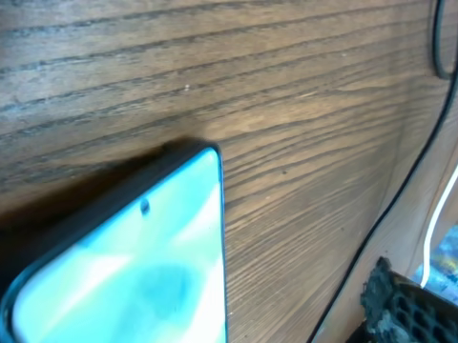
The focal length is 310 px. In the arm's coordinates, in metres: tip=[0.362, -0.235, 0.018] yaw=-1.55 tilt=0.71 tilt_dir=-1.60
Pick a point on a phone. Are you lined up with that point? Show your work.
Phone: at (120, 279)
Going straight down, the gripper lands at: (192, 253)
Error right in the picture: about -0.027 m
Error up in the picture: about 0.009 m (measured parallel to the ground, though from here the point appears below the landing spot)
Picture right, in the arm's axes = (cos(yaw), sin(yaw)) = (cos(-1.55), sin(-1.55)) = (0.021, -1.000)
Picture up, in the arm's axes = (-sin(yaw), cos(yaw)) = (1.000, 0.021)
Move = error right * picture right + error up * picture up = -0.027 * (0.021, -1.000) + 0.009 * (1.000, 0.021) = (0.008, 0.027) m
Target = tip + move = (0.362, -0.235) + (0.008, 0.027) = (0.370, -0.208) m
Length of the move = sqrt(0.008^2 + 0.027^2) = 0.028 m
Lined up (within 0.02 m)? 0.028 >= 0.02, so no
